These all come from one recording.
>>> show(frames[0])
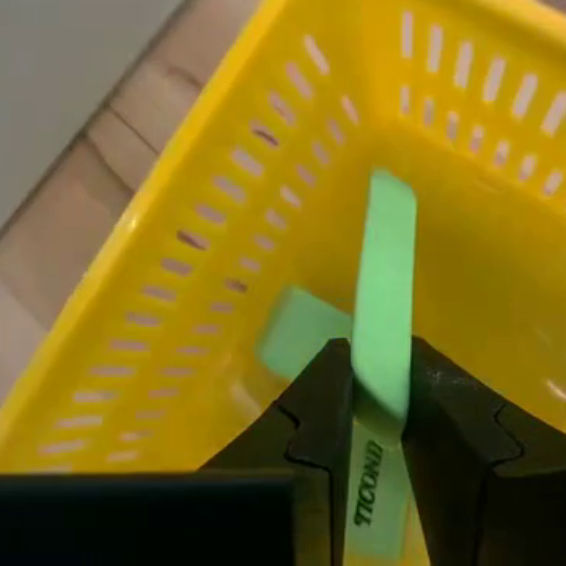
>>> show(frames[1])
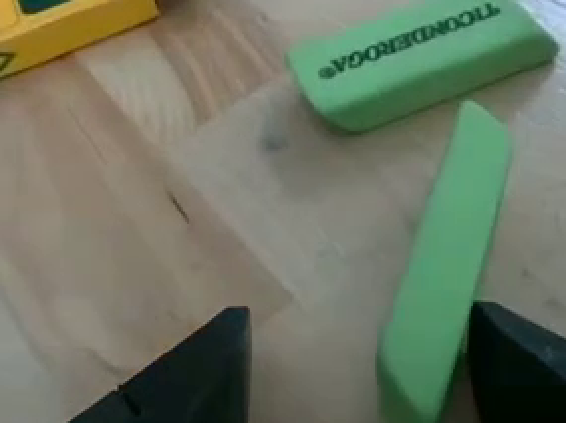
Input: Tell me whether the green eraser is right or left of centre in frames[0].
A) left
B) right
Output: B
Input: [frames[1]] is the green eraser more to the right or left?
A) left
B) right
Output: B
